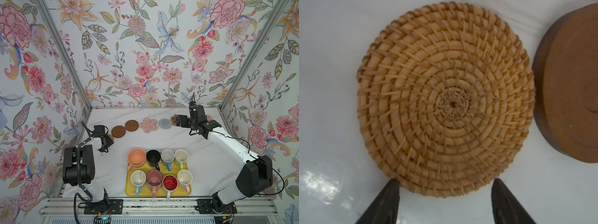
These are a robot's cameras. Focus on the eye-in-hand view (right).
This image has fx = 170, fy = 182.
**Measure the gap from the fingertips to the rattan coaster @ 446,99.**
4.7 cm

